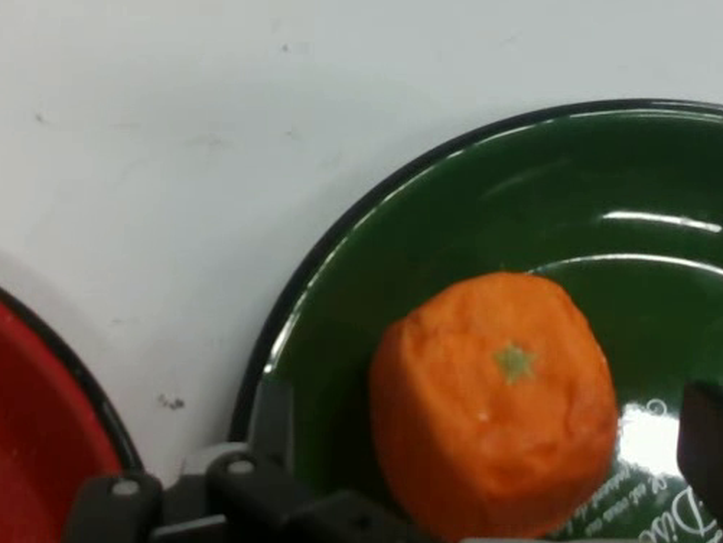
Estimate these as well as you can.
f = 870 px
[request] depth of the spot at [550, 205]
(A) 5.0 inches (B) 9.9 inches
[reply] (B)
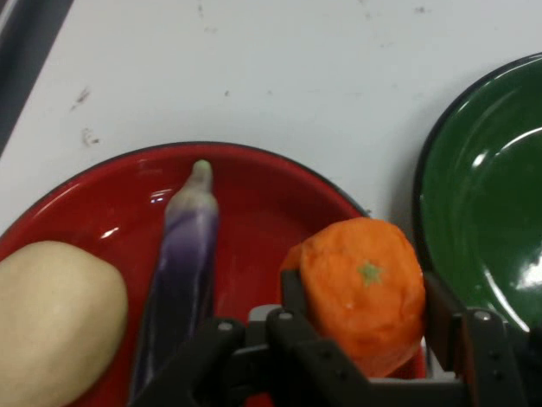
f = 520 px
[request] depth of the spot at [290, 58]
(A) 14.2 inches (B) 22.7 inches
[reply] (A)
